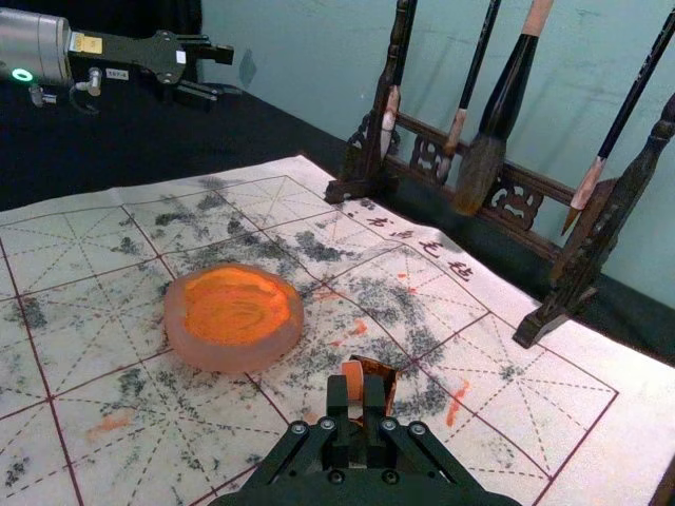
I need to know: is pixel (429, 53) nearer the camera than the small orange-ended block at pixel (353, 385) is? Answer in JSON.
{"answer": false}
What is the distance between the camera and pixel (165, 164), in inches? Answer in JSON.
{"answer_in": 19.6}
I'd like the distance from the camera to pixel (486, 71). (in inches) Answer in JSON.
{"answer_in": 18.1}
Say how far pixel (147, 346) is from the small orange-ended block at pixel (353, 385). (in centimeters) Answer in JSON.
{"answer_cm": 16.9}
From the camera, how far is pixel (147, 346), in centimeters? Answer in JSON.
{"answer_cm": 26.7}
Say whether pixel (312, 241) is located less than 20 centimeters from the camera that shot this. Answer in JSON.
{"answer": false}
